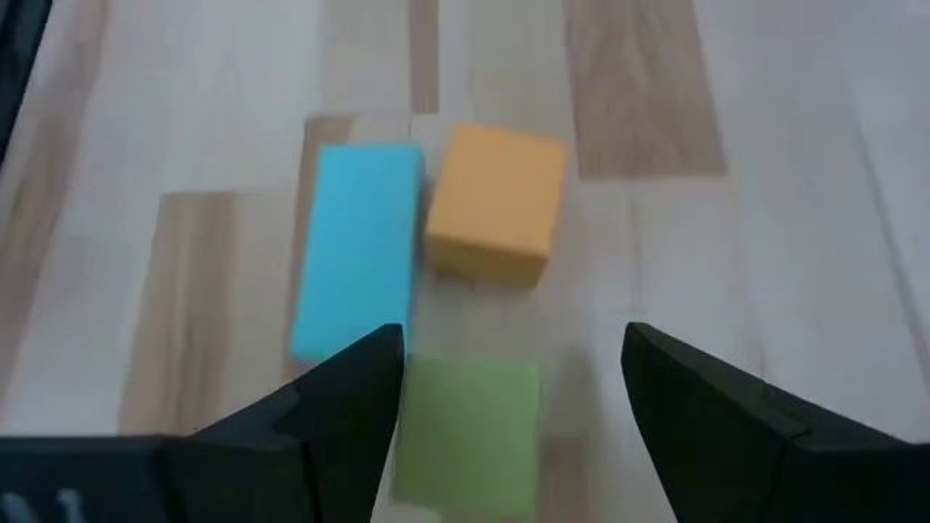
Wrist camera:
- camera frame (x right, y up, z forward): where is the blue bar relative to the fingertip point, in millimetres?
= (-41, 24, 13)
